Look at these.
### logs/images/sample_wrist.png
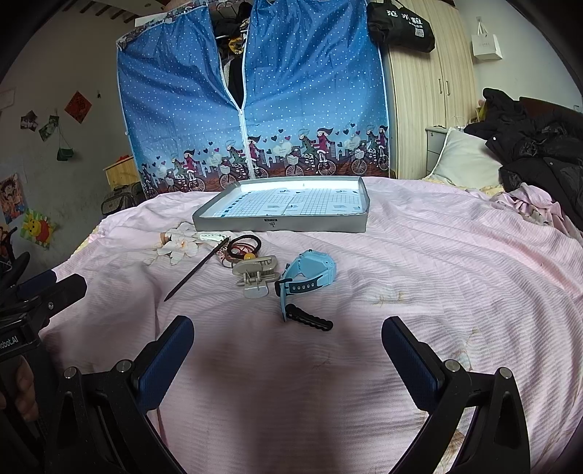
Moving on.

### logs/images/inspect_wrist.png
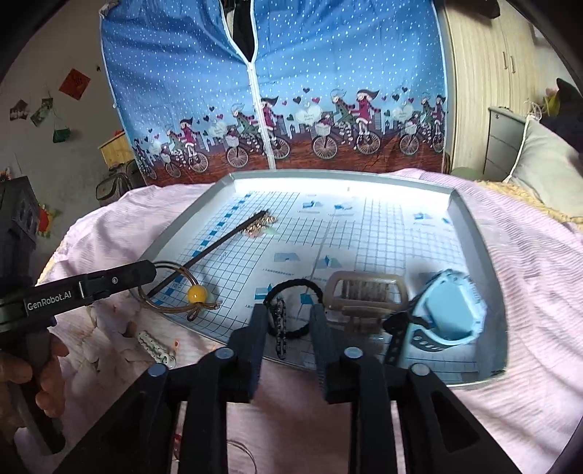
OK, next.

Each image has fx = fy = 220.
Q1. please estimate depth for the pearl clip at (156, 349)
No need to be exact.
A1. around 17 centimetres

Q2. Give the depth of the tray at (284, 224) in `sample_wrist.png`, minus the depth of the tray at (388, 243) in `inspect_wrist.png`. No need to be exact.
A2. 17 centimetres

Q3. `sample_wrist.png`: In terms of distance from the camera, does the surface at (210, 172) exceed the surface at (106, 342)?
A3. yes

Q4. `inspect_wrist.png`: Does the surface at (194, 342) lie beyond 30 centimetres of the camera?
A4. no

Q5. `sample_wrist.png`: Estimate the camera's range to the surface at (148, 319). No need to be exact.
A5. around 22 centimetres

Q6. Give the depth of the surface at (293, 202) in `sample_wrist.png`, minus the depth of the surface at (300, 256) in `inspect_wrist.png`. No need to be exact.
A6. 28 centimetres

